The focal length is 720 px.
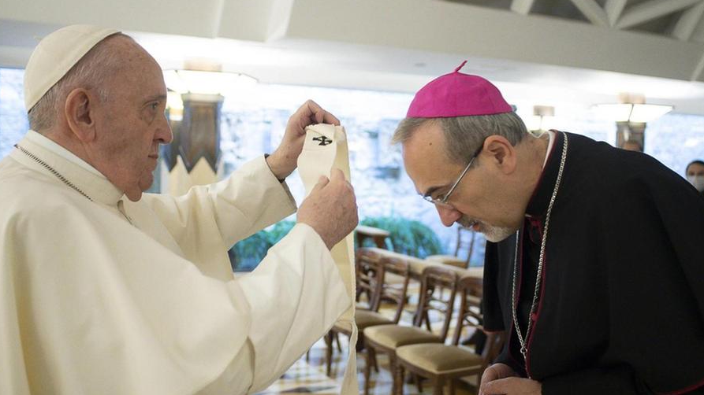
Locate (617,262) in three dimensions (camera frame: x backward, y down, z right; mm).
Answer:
(-1638, 149, 609)

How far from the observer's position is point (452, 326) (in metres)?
9.28

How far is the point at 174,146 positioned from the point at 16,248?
7359mm

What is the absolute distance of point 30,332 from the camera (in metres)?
1.49

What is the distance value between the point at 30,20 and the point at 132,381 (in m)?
5.66

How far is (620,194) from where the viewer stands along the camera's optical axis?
66.4 inches

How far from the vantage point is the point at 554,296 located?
1.75 m

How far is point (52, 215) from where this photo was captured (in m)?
1.47

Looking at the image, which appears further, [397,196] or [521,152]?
[397,196]

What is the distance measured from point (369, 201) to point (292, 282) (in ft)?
39.3

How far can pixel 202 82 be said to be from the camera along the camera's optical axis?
7.93 meters

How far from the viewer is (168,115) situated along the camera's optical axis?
954cm

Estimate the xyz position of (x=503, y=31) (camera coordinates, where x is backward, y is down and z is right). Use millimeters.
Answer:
(-8189, -1902, 1728)

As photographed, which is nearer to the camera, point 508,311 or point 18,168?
point 18,168

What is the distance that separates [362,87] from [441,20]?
411 centimetres

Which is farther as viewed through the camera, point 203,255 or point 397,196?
point 397,196

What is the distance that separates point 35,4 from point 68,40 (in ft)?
17.0

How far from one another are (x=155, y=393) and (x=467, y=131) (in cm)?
94

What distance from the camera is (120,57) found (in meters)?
1.67

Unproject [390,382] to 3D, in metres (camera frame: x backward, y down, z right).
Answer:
(-6.62, 1.72, 0.36)

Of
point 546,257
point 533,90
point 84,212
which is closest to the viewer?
point 84,212

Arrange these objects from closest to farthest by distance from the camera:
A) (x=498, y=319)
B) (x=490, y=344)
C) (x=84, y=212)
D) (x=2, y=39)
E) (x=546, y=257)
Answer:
(x=84, y=212)
(x=546, y=257)
(x=498, y=319)
(x=490, y=344)
(x=2, y=39)

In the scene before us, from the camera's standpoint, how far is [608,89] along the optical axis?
33.9ft
